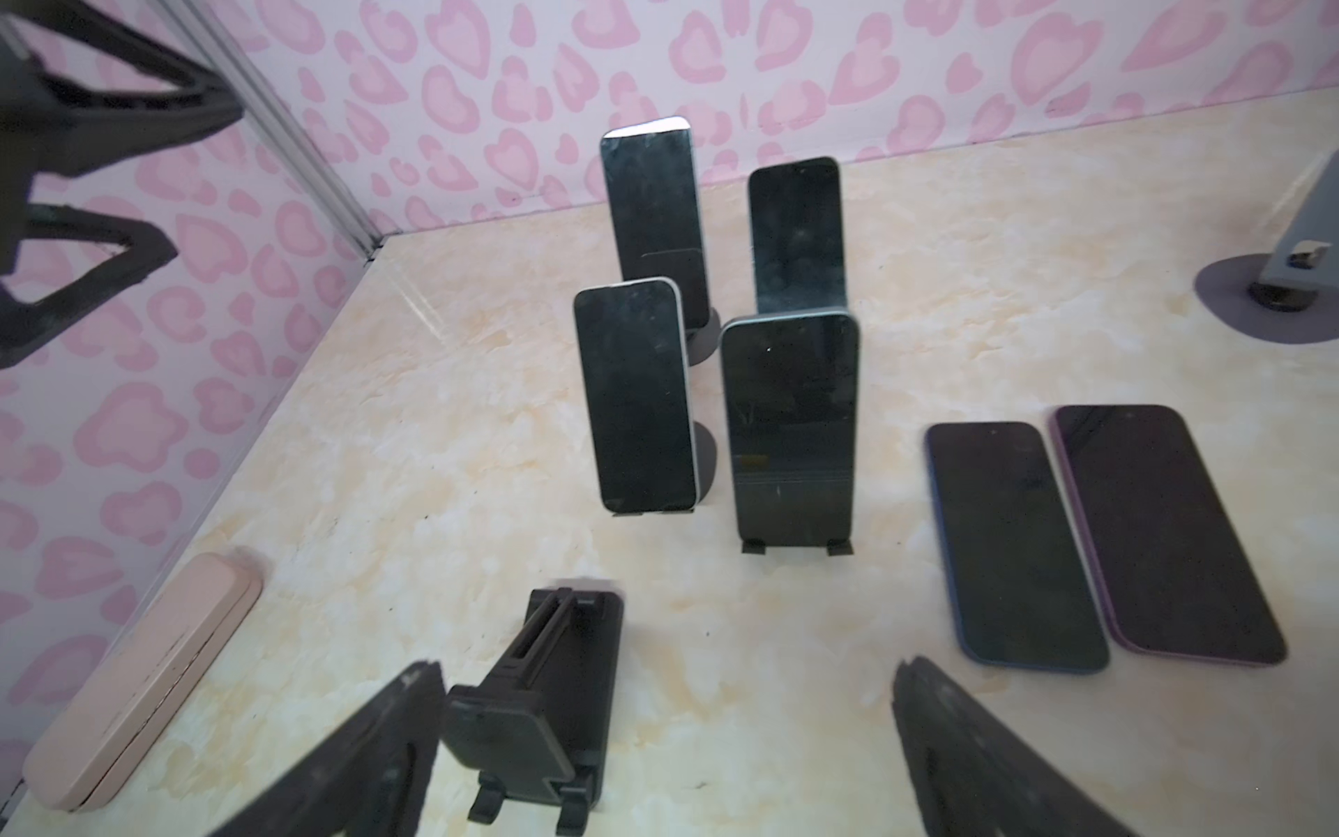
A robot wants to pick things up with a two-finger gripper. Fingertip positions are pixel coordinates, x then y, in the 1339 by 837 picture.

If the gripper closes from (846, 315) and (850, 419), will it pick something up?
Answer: Yes

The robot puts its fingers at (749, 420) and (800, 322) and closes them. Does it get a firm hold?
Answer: Yes

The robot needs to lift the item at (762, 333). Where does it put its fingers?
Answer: [[708, 368], [868, 344]]

